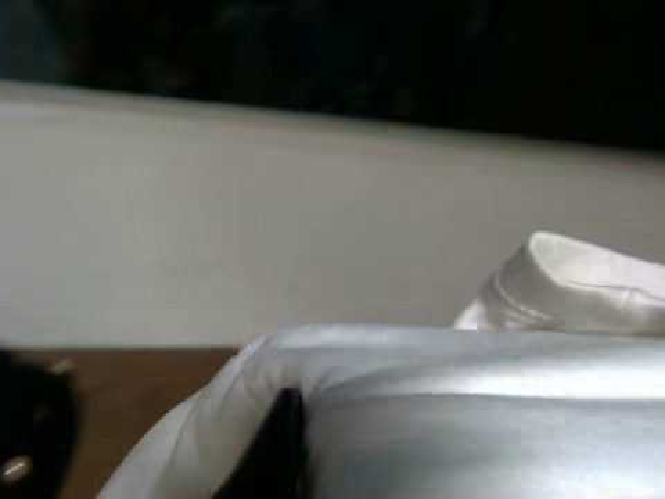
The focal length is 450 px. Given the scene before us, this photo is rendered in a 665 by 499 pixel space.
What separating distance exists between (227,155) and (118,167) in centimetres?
13.7

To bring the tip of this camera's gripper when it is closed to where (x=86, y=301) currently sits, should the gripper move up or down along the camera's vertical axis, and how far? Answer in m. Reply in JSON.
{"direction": "down", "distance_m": 0.042}

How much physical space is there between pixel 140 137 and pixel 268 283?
279 mm

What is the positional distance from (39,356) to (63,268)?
0.150 meters

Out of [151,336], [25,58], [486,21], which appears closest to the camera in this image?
[25,58]

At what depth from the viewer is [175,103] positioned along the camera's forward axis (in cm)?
55.5

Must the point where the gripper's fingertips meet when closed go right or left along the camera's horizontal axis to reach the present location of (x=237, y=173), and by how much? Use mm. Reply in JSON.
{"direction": "left", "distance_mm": 119}

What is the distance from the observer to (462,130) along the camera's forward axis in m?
0.682

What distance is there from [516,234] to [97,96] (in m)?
0.650

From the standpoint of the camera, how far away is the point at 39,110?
49.6 cm

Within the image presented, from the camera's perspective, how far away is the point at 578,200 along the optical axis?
75.1 centimetres

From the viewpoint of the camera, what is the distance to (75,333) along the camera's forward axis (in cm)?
65.4

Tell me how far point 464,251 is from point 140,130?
1.705 ft

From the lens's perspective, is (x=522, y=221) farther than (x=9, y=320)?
Yes

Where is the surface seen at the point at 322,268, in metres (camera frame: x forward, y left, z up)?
(0.701, 0.018, -0.029)

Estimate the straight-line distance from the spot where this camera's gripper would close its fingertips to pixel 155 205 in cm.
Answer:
54.9

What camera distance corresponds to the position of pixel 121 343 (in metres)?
0.683

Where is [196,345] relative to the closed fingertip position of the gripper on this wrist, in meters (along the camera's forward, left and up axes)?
(0.623, 0.215, -0.123)

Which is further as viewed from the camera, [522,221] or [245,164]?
[522,221]

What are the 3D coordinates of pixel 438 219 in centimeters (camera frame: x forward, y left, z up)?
(70.5, -16.1, 4.6)

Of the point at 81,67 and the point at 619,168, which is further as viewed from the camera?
the point at 619,168

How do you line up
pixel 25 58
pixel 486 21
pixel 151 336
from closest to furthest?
pixel 25 58 → pixel 486 21 → pixel 151 336

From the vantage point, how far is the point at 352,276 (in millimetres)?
723

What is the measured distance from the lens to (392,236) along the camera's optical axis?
70.2 cm

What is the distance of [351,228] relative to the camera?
2.219 feet

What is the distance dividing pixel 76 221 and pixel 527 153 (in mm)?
649

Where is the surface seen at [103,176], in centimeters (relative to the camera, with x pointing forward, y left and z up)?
(55.0, 29.1, 9.2)
